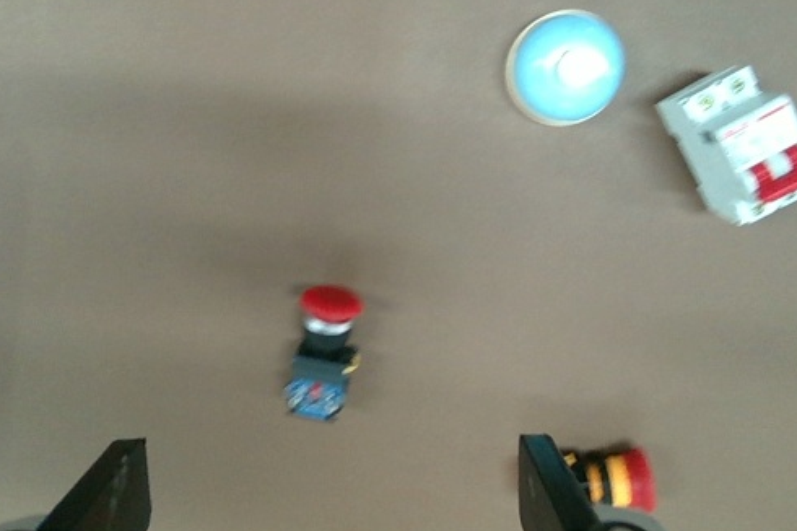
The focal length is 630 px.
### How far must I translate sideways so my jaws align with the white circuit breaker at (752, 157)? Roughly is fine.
20 cm right

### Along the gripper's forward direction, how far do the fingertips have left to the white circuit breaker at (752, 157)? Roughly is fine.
15 cm

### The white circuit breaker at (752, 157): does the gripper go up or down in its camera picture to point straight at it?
up

